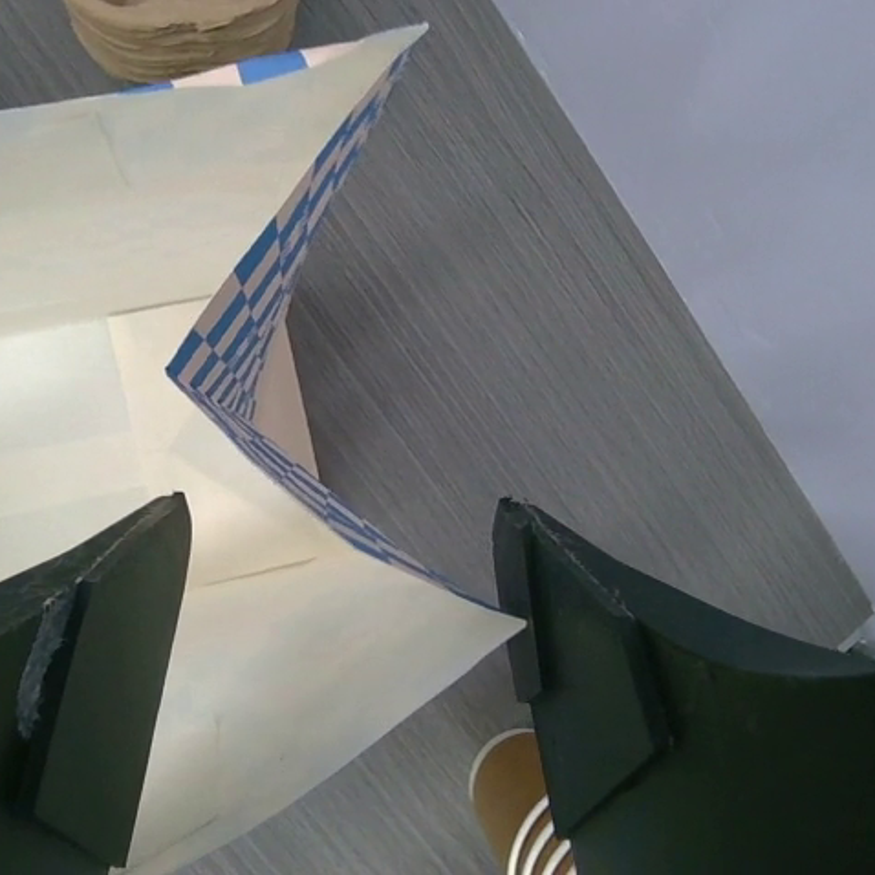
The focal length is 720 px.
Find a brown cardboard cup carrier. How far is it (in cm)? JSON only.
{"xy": [143, 37], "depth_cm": 30.3}
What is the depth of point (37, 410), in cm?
37.0
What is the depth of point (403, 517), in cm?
40.9
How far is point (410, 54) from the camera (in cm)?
41.3
